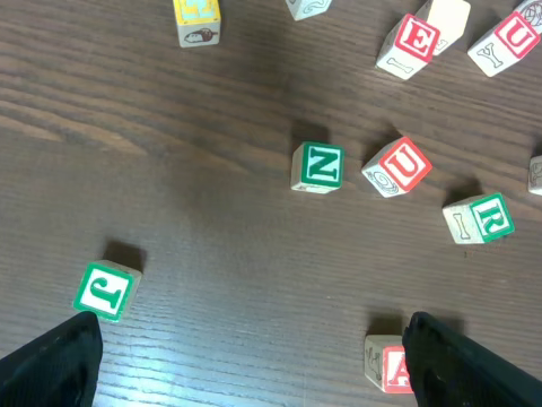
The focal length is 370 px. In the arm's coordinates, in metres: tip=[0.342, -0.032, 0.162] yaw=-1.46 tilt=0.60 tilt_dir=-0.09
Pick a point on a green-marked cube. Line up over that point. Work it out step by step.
Green-marked cube: pixel (318, 158)
Going straight down, the gripper lands at: (215, 281)
Error right in the image ≈ 0.067 m
Error up in the image ≈ 0.085 m
Image right, in the arm's axes = (cos(yaw), sin(yaw)) = (cos(-1.46), sin(-1.46)) = (0.111, -0.994)
Image up, in the arm's axes = (-sin(yaw), cos(yaw)) = (0.994, 0.111)
Move = error right * image right + error up * image up = 0.067 * (0.111, -0.994) + 0.085 * (0.994, 0.111) = (0.092, -0.057) m
Target = tip + move = (0.342, -0.032) + (0.092, -0.057) = (0.434, -0.089) m
Distance to move = sqrt(0.092^2 + (-0.057)^2) = 0.108 m
Lined up to begin with (within 0.02 m)? 0.108 >= 0.02, so no
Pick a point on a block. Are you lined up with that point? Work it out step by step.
Block: pixel (399, 165)
Going straight down, the gripper lands at: (215, 281)
Error right in the image ≈ 0.125 m
Error up in the image ≈ 0.083 m
Image right, in the arm's axes = (cos(yaw), sin(yaw)) = (cos(-1.46), sin(-1.46)) = (0.111, -0.994)
Image up, in the arm's axes = (-sin(yaw), cos(yaw)) = (0.994, 0.111)
Move = error right * image right + error up * image up = 0.125 * (0.111, -0.994) + 0.083 * (0.994, 0.111) = (0.096, -0.115) m
Target = tip + move = (0.342, -0.032) + (0.096, -0.115) = (0.438, -0.147) m
Distance to move = sqrt(0.096^2 + (-0.115)^2) = 0.150 m
Lined up (within 0.02 m)? 0.150 >= 0.02, so no
